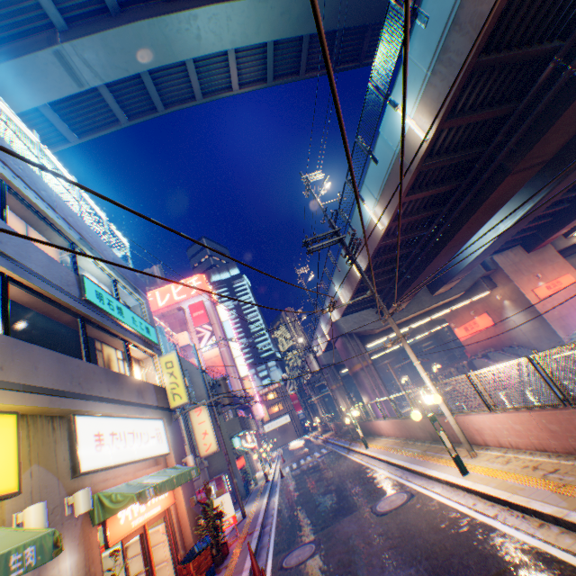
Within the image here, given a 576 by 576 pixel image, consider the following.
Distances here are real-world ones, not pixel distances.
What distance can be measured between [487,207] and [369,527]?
13655 mm

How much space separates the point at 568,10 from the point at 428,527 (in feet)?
45.8

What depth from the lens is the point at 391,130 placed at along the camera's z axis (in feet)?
37.5

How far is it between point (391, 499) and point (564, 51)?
14439mm

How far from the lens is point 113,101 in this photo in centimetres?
1819

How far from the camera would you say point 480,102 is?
9.54m

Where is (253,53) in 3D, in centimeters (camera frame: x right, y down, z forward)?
(-233, -1579, 1939)

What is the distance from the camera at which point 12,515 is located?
15.6ft

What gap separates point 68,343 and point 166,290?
4605cm

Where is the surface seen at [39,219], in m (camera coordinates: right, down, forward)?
(-7.64, -2.11, 8.84)

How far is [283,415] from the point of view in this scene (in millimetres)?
66750

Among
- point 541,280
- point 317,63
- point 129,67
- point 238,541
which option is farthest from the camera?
point 541,280

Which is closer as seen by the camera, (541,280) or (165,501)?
(165,501)

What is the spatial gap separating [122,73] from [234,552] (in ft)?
77.2

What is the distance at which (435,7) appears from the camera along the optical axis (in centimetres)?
808

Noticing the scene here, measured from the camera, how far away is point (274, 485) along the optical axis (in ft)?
69.7

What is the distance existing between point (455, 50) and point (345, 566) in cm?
1366

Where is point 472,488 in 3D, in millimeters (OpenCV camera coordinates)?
(4591, 4970, 7148)

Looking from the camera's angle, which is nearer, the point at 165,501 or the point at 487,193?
the point at 165,501

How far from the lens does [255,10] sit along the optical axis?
16.1 metres

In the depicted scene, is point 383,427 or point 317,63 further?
point 317,63

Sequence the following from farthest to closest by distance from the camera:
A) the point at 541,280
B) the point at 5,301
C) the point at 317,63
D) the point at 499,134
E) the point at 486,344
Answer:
the point at 486,344 → the point at 541,280 → the point at 317,63 → the point at 499,134 → the point at 5,301

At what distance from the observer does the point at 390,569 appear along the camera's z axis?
598 cm
